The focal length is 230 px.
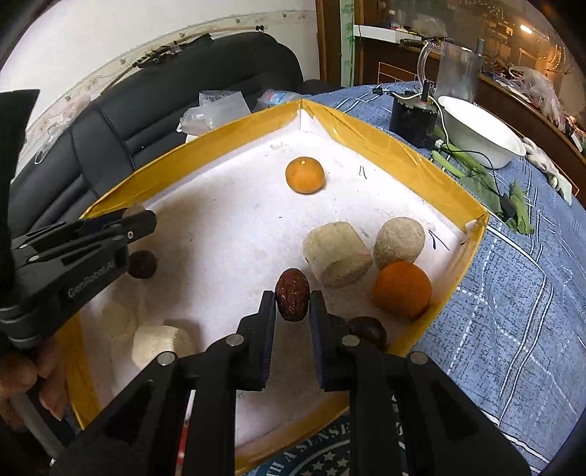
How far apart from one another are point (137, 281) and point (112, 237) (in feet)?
0.236

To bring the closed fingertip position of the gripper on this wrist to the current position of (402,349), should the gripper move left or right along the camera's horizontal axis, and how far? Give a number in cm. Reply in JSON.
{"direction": "right", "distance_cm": 5.2}

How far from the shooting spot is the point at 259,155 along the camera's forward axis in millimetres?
226

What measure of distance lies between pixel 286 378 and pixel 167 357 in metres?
0.076

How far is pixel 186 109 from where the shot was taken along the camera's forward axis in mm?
693

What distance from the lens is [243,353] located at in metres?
0.072

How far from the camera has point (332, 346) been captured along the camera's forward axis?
75 mm

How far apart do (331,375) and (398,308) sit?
6.9 centimetres

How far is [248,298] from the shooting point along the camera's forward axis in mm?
144

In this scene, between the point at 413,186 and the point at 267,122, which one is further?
the point at 267,122

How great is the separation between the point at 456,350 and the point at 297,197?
17.4 centimetres

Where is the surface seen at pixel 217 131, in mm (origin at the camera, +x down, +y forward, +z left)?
(-110, 197, 72)

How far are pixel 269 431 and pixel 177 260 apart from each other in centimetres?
13.9

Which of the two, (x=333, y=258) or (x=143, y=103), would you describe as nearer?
(x=333, y=258)

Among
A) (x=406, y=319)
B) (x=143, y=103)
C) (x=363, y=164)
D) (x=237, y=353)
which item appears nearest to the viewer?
(x=237, y=353)

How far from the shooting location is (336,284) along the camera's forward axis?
0.447 feet

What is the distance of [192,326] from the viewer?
134 millimetres

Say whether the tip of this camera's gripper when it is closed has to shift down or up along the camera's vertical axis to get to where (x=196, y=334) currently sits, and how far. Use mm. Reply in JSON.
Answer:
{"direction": "down", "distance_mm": 24}

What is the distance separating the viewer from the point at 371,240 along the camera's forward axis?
16.1 centimetres

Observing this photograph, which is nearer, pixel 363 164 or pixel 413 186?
pixel 413 186

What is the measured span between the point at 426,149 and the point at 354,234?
0.190m

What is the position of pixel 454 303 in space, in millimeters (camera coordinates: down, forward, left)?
(44, 128, -119)

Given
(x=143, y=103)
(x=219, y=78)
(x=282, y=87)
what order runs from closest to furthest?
(x=143, y=103)
(x=219, y=78)
(x=282, y=87)

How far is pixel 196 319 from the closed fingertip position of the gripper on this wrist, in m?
0.066

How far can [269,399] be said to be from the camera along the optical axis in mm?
107

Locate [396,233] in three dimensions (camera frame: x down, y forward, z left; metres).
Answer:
(-0.006, 0.130, -0.067)

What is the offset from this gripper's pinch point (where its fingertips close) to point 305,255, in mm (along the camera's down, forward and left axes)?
(-29, 9, -8)
